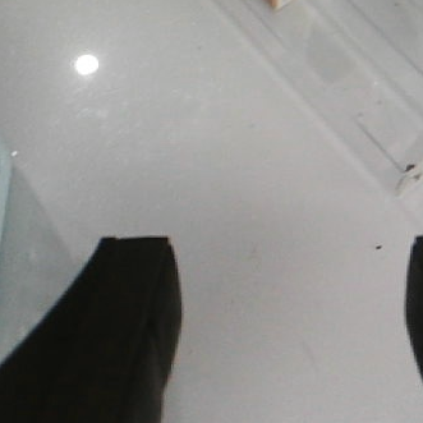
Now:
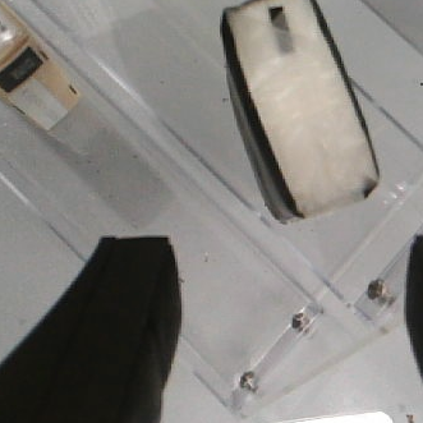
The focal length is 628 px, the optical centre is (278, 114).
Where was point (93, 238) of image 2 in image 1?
[304, 80]
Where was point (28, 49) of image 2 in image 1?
out of view
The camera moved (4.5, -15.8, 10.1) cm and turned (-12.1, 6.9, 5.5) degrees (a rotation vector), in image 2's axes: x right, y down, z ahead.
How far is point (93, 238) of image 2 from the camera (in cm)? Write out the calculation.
Match in image 1: (304, 80)
Lens distortion: small
With the camera's turn undone = (304, 80) rotated by (12.1, -6.9, -5.5) degrees = (218, -56)
Disparity in y = -56 - 238 = -294 px
Pixels from centre = -56 - 114 = -170 px
Depth = (focal length * move down - pixels from centre * move ahead) / disparity = (628 * (-15.8) - (-170) * 10.1) / (-294) = (-9922.4 - (-1717)) / (-294) = -8205.4 / (-294) = 27.9 cm
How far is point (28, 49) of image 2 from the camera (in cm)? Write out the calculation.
Match in image 1: out of view, so can't triangulate
Depth ≈ 21.1 cm
